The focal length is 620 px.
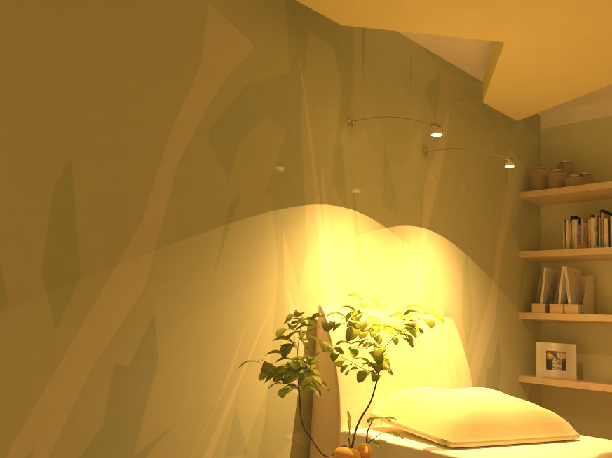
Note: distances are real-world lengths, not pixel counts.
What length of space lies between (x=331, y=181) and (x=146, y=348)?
119 cm

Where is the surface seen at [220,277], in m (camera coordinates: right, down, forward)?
(-0.34, 0.19, 2.44)

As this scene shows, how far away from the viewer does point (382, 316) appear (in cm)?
299

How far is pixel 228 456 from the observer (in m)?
2.40

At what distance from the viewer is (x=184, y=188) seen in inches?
92.7

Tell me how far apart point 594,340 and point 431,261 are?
138 cm

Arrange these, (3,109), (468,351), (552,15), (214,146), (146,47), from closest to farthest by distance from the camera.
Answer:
(3,109) → (146,47) → (214,146) → (552,15) → (468,351)

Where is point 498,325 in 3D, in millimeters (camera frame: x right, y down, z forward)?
(1187, 600, 3859)

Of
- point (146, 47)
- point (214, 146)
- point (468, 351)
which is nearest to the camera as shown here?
point (146, 47)

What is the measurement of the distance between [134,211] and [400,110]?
1684 mm

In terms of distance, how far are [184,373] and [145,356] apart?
179 millimetres

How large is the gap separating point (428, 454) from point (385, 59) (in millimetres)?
1993

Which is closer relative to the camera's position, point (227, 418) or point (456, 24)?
point (227, 418)

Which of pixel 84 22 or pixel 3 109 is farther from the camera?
pixel 84 22

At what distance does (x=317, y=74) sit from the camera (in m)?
2.91

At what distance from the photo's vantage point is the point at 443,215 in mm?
3535

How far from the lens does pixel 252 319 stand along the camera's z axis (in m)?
2.53

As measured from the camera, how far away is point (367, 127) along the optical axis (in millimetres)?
3129

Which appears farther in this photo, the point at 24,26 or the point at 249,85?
the point at 249,85

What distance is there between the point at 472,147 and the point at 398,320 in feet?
4.36

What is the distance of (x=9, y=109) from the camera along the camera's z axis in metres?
1.93

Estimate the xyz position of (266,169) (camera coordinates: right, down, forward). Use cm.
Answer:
(-17, -25, 264)

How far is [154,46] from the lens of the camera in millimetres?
2307
